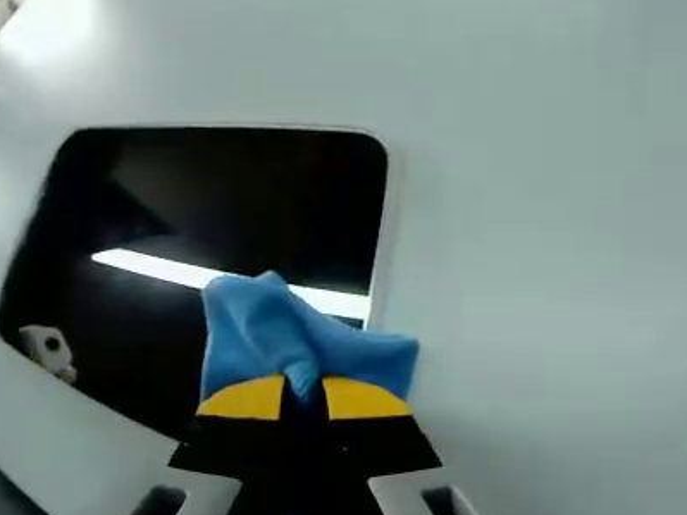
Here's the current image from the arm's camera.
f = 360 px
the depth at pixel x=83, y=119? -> around 206 mm
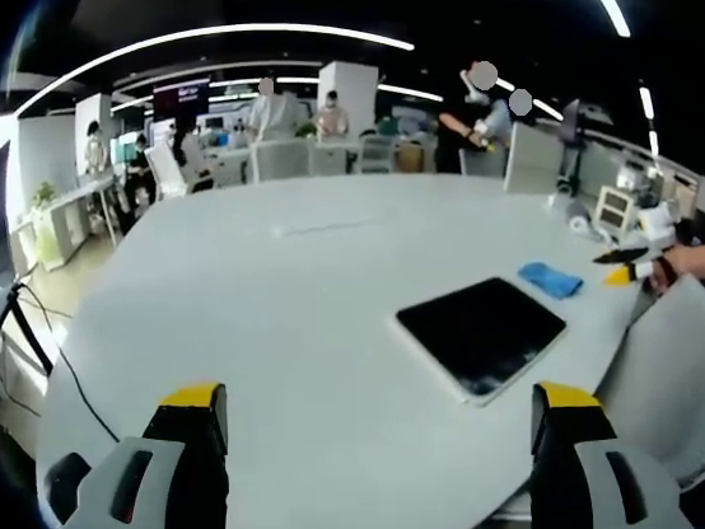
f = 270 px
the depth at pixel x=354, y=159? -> around 3047 mm
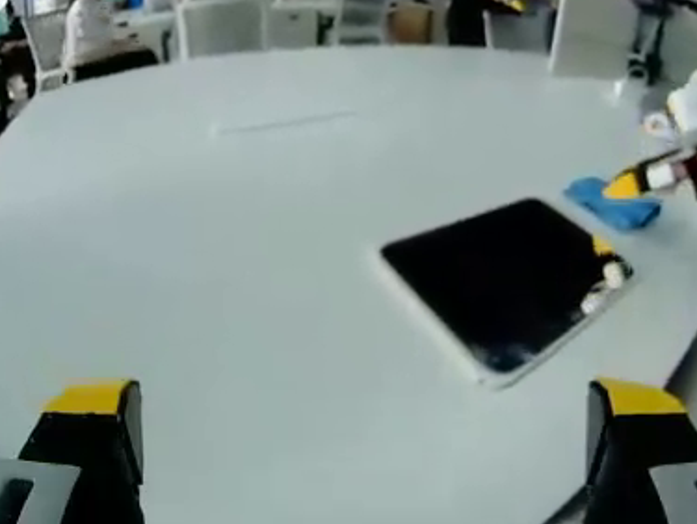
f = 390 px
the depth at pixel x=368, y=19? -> around 2836 mm
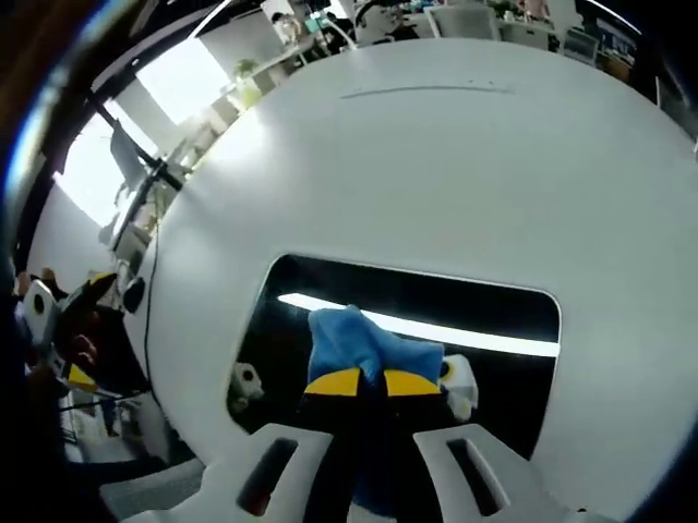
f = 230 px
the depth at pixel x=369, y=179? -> around 210 mm
